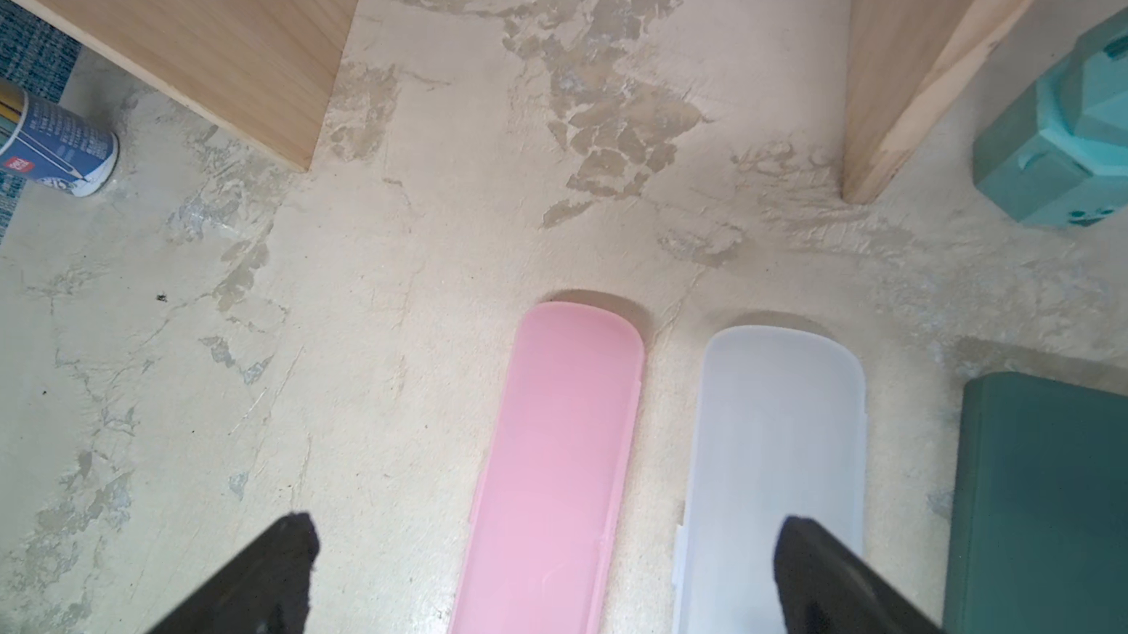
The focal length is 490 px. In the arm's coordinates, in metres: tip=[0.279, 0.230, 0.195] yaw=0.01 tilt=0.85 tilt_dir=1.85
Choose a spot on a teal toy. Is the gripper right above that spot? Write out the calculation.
Teal toy: at (1082, 143)
Going straight down, the gripper lands at: (643, 494)
Error right in the picture ≈ 0.185 m
Error up in the picture ≈ 0.128 m
Picture right, in the arm's axes = (cos(yaw), sin(yaw)) = (cos(0.01), sin(0.01)) = (1.000, 0.010)
Picture up, in the arm's axes = (-sin(yaw), cos(yaw)) = (-0.010, 1.000)
Move = error right * picture right + error up * picture up = 0.185 * (1.000, 0.010) + 0.128 * (-0.010, 1.000) = (0.184, 0.130) m
Target = tip + move = (0.279, 0.230) + (0.184, 0.130) = (0.463, 0.360) m
Length of the move = sqrt(0.184^2 + 0.130^2) = 0.225 m
Lined up (within 0.02 m)? 0.225 >= 0.02, so no
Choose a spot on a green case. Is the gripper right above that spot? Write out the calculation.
Green case: at (1082, 537)
Going straight down, the gripper lands at: (643, 494)
Error right in the picture ≈ 0.174 m
Error up in the picture ≈ -0.009 m
Picture right, in the arm's axes = (cos(yaw), sin(yaw)) = (cos(0.01), sin(0.01)) = (1.000, 0.010)
Picture up, in the arm's axes = (-sin(yaw), cos(yaw)) = (-0.010, 1.000)
Move = error right * picture right + error up * picture up = 0.174 * (1.000, 0.010) + (-0.009) * (-0.010, 1.000) = (0.174, -0.007) m
Target = tip + move = (0.279, 0.230) + (0.174, -0.007) = (0.453, 0.223) m
Length of the move = sqrt(0.174^2 + (-0.007)^2) = 0.174 m
Lined up (within 0.02 m)? 0.174 >= 0.02, so no
